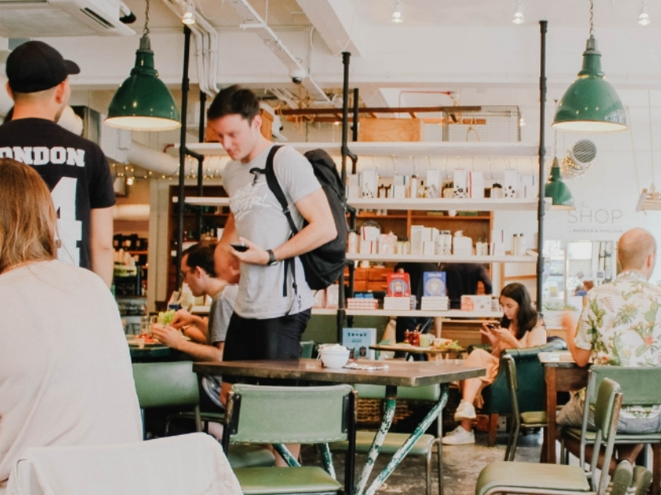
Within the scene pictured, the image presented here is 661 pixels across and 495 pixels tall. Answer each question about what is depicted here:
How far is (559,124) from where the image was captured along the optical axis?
21.1 ft

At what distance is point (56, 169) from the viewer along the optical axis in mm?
2593

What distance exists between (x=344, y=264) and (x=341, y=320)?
13.3 feet

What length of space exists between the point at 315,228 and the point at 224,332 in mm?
1379

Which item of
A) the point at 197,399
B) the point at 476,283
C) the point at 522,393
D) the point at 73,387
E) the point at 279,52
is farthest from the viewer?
the point at 476,283

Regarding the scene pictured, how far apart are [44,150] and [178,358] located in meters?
2.59

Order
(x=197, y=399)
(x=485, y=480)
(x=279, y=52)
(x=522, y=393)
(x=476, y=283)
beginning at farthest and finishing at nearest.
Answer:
(x=476, y=283)
(x=279, y=52)
(x=522, y=393)
(x=197, y=399)
(x=485, y=480)

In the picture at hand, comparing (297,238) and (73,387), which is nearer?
(73,387)

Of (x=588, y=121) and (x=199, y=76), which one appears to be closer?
(x=588, y=121)

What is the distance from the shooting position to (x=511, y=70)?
7897 mm

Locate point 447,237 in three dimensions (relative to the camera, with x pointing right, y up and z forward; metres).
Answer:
(1.03, 0.09, 7.87)

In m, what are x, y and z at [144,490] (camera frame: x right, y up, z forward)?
(-0.31, -0.40, 1.48)

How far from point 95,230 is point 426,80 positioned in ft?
18.6

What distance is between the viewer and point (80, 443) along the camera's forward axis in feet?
5.35

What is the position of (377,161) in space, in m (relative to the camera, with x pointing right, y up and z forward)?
(0.46, 0.85, 8.87)

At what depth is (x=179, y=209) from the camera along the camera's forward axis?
299 inches

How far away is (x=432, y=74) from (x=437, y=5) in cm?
66

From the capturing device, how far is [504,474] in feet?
10.2

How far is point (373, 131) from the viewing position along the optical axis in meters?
8.16

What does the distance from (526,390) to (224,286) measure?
2142mm

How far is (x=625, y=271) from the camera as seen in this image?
4512 mm

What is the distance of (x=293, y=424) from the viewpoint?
9.18 ft

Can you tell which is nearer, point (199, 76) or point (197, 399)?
point (197, 399)
